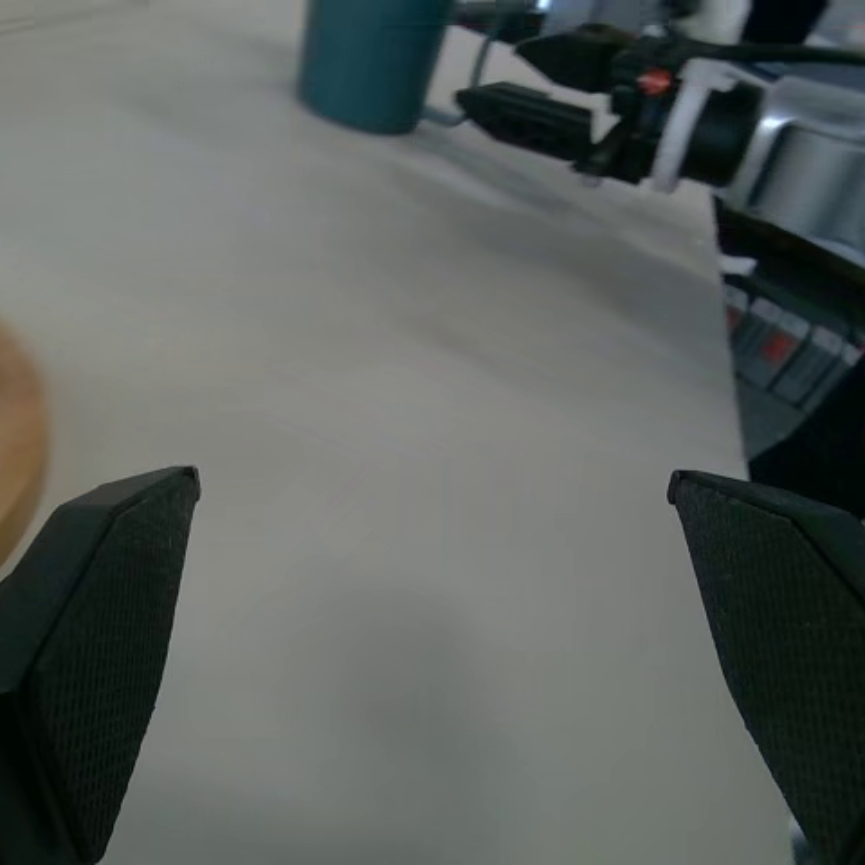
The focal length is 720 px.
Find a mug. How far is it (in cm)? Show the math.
Location: (370, 63)
Edge pixels: (301, 54), (434, 70)
Span in the image = sqrt((434 - 301)^2 + (70 - 54)^2) = 134 px
Actual span: about 7.2 cm
Distance from the camera = focal length * actual span / span in the image = 720 * 7.2 / 134 = 38.7 cm
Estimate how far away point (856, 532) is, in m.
0.07
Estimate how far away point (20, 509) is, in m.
0.15
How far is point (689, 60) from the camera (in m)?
0.32
